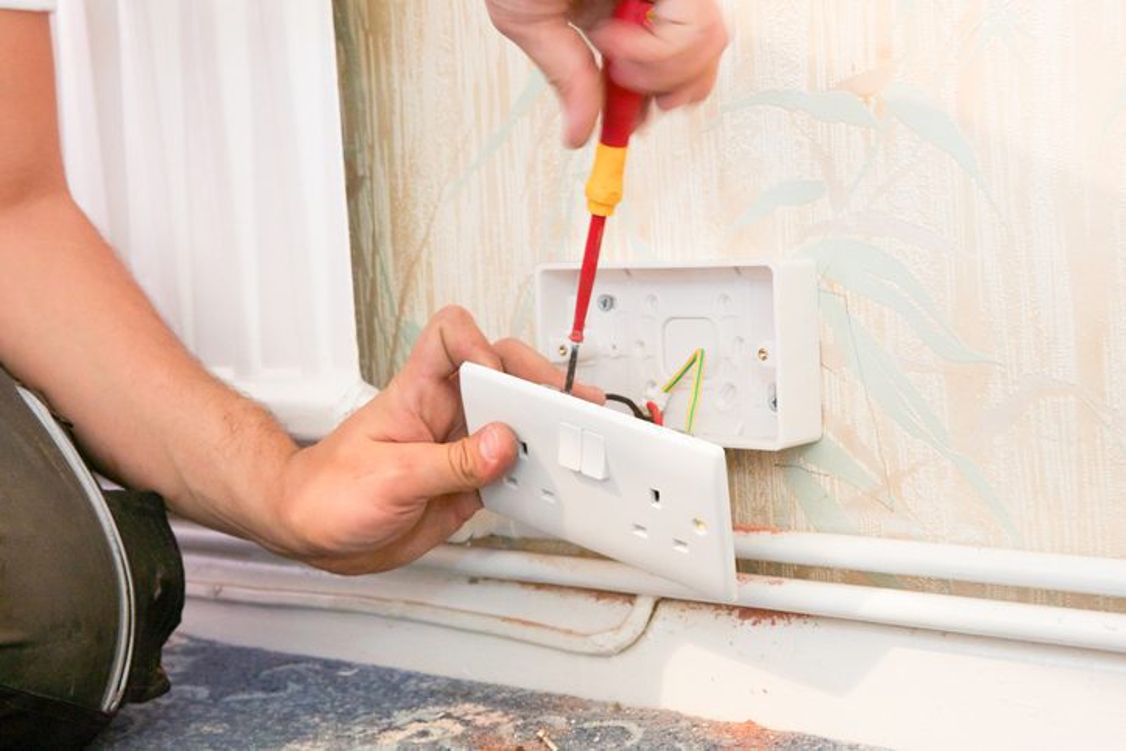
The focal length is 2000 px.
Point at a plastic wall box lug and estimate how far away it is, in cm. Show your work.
Location: (708, 319)
Edges: (537, 297), (820, 375)
Apparent size = √((820 − 537)² + (375 − 297)²) = 294 px
True size ≈ 15.0 cm
Depth = focal length × true size / apparent size = 2000 × 15.0 / 294 = 102.0 cm
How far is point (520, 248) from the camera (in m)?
1.10
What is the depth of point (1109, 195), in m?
0.91
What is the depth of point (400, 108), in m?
1.15
